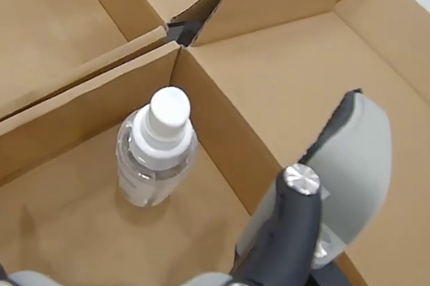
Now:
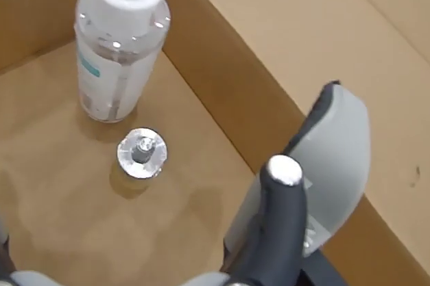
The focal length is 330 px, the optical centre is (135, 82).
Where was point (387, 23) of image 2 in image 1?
[420, 100]
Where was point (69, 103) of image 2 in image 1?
[109, 187]
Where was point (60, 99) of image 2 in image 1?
[101, 183]
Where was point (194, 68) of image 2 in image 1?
[223, 157]
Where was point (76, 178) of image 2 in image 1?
[114, 260]
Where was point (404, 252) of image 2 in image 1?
out of view
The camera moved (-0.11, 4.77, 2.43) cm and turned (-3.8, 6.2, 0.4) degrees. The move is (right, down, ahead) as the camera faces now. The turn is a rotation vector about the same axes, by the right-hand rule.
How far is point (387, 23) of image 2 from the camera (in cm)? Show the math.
Same point in image 1: (420, 100)
Lens distortion: too large to triangulate
Depth by eye ≈ 28.1 cm
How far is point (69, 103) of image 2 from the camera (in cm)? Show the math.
Same point in image 1: (109, 187)
Lens distortion: small
Corrected for the turn = (109, 187) rotated by (3.8, -6.2, -0.4) degrees = (74, 165)
Disparity in y = 165 − 103 = 62 px
Pixels from centre = 165 − 82 = 83 px
Depth = (focal length × move down − pixels from centre × move ahead) ÷ disparity = (330 × 4.77 − 83 × 2.43) ÷ 62 = (1574.1 − 201.69) ÷ 62 = 1372.41 ÷ 62 = 22.1 cm
